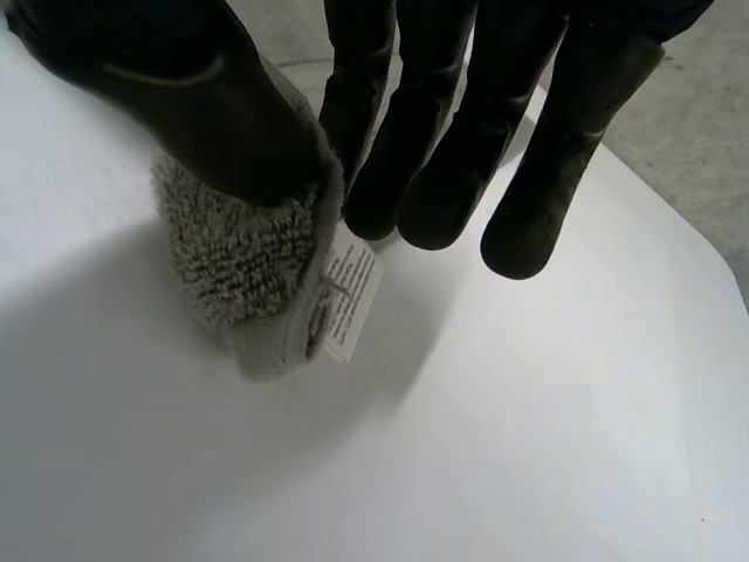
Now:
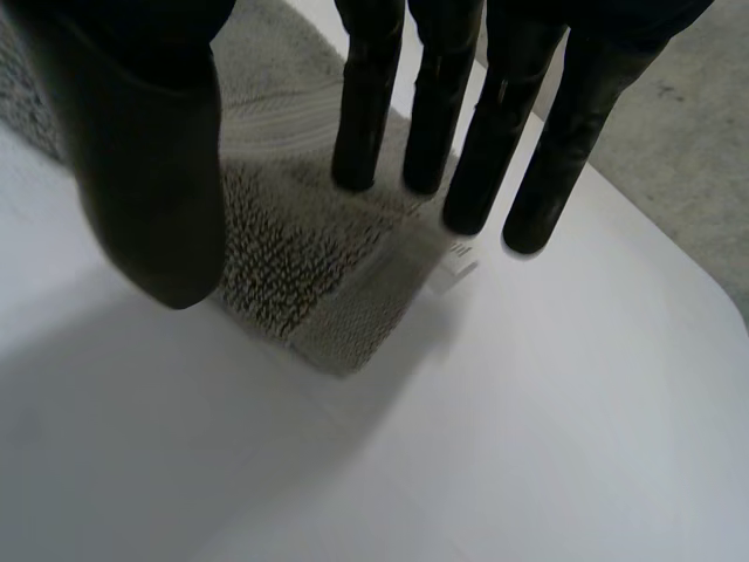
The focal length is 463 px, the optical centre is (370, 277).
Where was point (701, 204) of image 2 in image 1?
[698, 169]
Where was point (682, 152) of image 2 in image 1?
[680, 120]
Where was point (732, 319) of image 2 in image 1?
[725, 277]
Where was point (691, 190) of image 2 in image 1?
[688, 156]
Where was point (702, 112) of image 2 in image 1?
[700, 81]
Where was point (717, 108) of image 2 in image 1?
[715, 76]
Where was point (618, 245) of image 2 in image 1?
[622, 211]
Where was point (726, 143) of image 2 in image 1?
[722, 110]
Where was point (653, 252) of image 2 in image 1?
[653, 217]
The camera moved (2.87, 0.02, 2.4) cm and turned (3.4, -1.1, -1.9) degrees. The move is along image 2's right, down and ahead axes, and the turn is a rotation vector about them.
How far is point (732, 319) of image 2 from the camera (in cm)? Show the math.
In image 1: (725, 277)
Lens distortion: small
Corrected for the turn = (725, 277) rotated by (-3.4, 1.1, 1.9) degrees = (740, 317)
Parallax in x = 740 - 732 = 8 px, too small to triangulate
Depth ≈ 47.9 cm
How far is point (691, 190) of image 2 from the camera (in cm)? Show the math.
In image 1: (688, 156)
Lens distortion: small
Corrected for the turn = (688, 156) rotated by (-3.4, 1.1, 1.9) degrees = (700, 194)
Parallax in x = 700 - 691 = 9 px, too small to triangulate
Depth ≈ 52.7 cm
